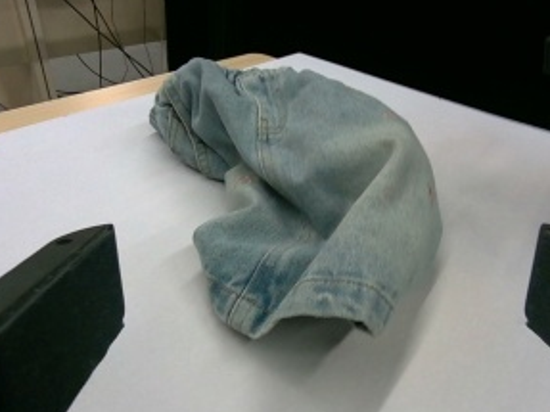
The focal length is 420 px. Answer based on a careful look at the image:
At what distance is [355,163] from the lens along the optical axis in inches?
9.81

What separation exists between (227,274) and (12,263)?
0.140m

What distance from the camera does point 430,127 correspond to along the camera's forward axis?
0.503 meters

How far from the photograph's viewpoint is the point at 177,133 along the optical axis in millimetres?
360

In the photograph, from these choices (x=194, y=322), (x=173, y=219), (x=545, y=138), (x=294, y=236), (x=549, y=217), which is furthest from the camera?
(x=545, y=138)

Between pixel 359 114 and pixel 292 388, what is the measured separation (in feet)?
0.590

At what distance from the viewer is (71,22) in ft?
5.064

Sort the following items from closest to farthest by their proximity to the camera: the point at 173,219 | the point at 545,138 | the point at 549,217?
1. the point at 173,219
2. the point at 549,217
3. the point at 545,138

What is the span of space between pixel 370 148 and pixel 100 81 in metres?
1.751

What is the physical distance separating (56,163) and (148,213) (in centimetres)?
11.2

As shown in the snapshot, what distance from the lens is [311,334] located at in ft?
0.780

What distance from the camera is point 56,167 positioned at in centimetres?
35.9

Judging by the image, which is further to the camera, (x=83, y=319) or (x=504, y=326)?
(x=504, y=326)

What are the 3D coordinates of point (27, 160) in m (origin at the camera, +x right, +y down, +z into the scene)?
(-0.214, -0.040, 0.365)

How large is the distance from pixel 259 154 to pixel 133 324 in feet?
0.446

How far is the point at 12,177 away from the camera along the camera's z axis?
13.40 inches

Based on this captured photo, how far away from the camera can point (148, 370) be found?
210 millimetres

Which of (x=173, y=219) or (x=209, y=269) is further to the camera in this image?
(x=173, y=219)

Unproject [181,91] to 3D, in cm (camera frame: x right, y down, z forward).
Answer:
(-7.7, -9.5, 34.5)

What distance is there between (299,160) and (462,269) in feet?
0.469

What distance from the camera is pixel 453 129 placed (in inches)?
19.89

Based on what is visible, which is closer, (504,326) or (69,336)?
(69,336)

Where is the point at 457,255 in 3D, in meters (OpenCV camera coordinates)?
(0.137, 0.037, 0.307)
